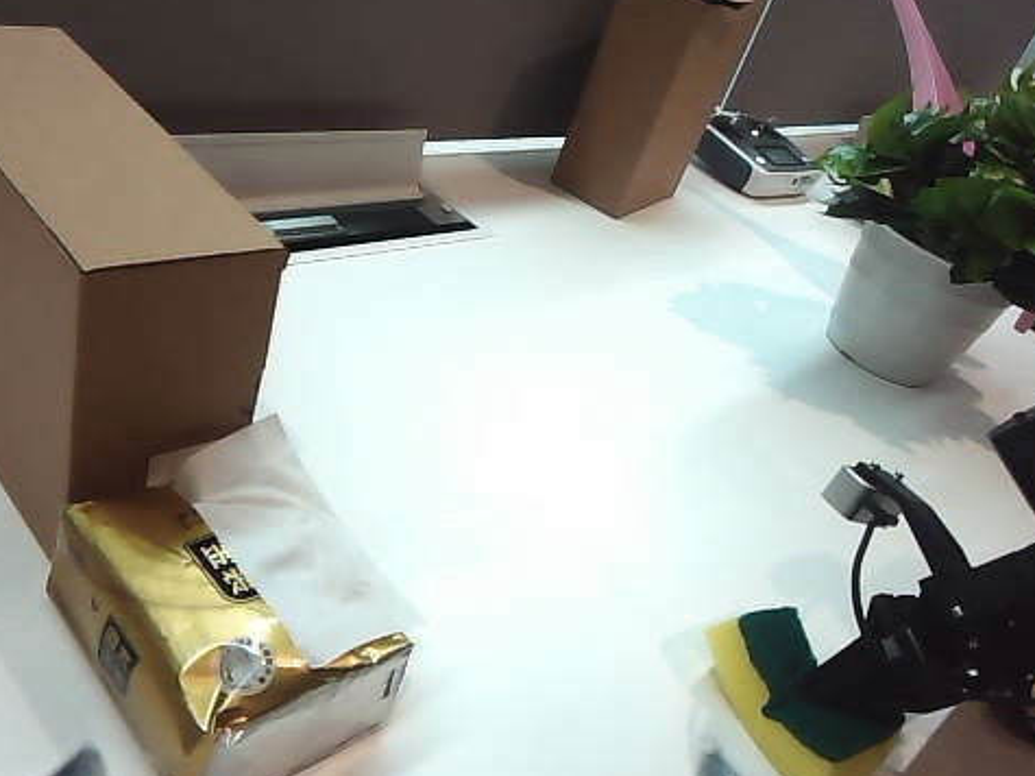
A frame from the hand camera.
Which half of the frame is the worse place to drop a tool that must not touch the cardboard box at pixel (86, 284), left or right? Return JSON. Answer: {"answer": "left"}
Tapping the potted plant on its right side as the camera sees it: will that move the potted plant away from the tissue pack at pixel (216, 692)? Return JSON. Answer: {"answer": "no"}
If this photo were rotated 90 degrees clockwise, would the tissue pack be above or below the sponge? Return JSON. Answer: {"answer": "above"}
Which direction should the potted plant be pushed, away from the camera or toward the camera, so it ends up the same distance from the lens as the sponge? Return JSON. Answer: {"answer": "toward the camera"}
In the camera's view, which way would the potted plant need to slide to line up with the sponge: left or right? Return JSON. Answer: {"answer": "left"}
Suppose a camera move to centre the white plant pot at pixel (903, 321) is too small. Which side of centre will the white plant pot at pixel (903, 321) still be on, left or right? Return JSON. Answer: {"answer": "right"}
